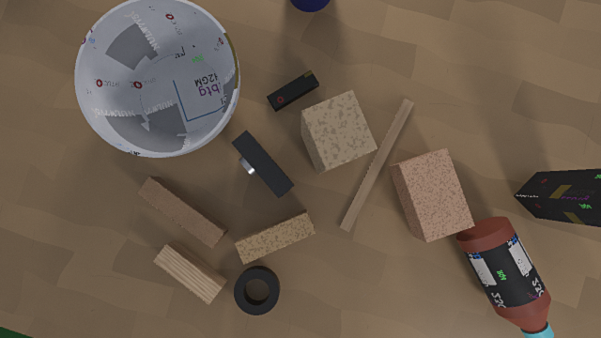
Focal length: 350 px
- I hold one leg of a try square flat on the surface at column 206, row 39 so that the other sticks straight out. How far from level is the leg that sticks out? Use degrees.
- About 30 degrees
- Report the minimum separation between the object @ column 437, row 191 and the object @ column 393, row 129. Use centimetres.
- About 0.8 centimeters
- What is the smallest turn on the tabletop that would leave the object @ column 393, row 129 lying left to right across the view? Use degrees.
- About 63 degrees
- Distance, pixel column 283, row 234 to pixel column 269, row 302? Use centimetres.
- About 9.3 centimeters
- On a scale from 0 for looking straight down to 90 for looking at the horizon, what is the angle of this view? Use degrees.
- About 2 degrees
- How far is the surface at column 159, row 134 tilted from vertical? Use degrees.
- About 41 degrees
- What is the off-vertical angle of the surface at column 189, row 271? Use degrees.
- About 90 degrees
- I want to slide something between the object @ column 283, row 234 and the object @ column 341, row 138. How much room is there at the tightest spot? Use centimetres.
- About 4.6 centimeters
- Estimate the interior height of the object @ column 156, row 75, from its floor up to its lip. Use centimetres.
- About 7.5 centimeters
